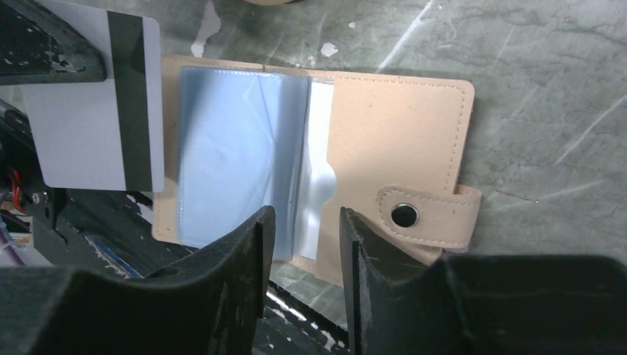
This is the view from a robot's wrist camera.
Question: Are the gripper fingertips closer than 3 inches to the whitish-grey credit card located at <97, 120>? Return JSON.
Answer: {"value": false}

Question: With 2 inches more along my pointing direction, would I still be short of the beige card holder located at <399, 115>? Return JSON.
Answer: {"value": false}

Question: In order to align with the beige card holder located at <399, 115>, should the arm translate left or right? Return JSON.
Answer: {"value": "right"}

